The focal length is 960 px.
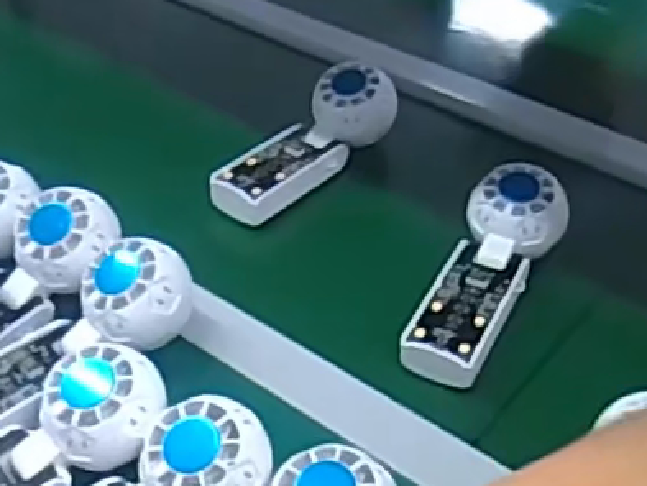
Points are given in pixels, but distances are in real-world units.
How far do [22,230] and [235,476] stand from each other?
214mm

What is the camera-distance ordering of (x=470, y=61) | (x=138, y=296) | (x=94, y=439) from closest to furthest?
1. (x=94, y=439)
2. (x=138, y=296)
3. (x=470, y=61)

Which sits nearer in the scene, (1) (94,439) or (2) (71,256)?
(1) (94,439)

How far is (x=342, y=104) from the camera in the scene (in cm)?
71.6

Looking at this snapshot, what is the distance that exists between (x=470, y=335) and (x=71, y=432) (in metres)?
0.234

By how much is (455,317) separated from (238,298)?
0.573 feet

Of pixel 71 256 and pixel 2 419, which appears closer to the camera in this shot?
pixel 2 419

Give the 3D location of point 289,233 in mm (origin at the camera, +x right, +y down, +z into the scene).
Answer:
(-24, -6, 683)

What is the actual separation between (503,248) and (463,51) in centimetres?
93.8

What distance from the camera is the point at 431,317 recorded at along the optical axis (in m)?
0.580

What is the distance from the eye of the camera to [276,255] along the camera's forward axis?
2.204 feet

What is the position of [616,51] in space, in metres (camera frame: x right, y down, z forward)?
(0.375, -0.245, 1.245)

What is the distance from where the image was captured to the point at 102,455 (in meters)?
0.471

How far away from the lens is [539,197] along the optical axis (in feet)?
2.039

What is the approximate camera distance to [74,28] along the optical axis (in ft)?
5.549

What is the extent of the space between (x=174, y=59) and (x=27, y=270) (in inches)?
45.81

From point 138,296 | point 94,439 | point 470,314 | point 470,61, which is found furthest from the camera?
point 470,61

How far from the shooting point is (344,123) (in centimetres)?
72.0

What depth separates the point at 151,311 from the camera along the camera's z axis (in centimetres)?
52.7

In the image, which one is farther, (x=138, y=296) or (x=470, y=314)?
(x=470, y=314)

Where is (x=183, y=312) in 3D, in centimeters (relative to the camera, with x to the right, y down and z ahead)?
(-8.1, 4.0, 54.9)

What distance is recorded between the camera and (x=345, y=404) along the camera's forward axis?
1.796 ft

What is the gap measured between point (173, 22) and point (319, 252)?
1.090m
